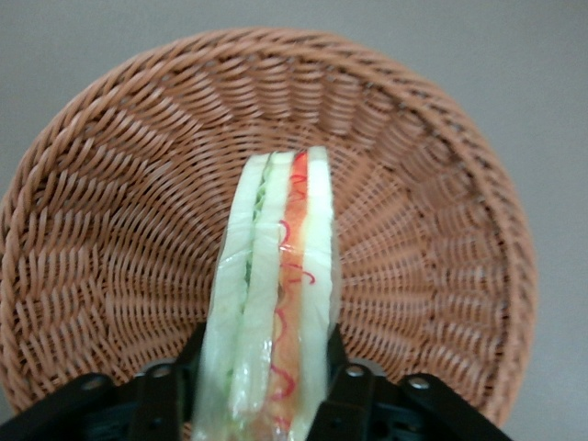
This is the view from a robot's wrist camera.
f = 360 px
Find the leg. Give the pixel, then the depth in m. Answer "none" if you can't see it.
none

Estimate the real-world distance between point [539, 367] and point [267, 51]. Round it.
0.28 meters

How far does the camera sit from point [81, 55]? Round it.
0.23 meters

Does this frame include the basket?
Yes

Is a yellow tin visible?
No

